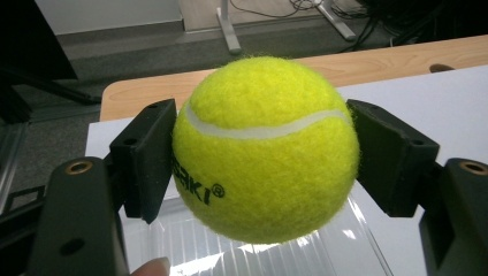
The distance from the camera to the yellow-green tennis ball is 76 millimeters.
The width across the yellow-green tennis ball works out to 67 millimeters.
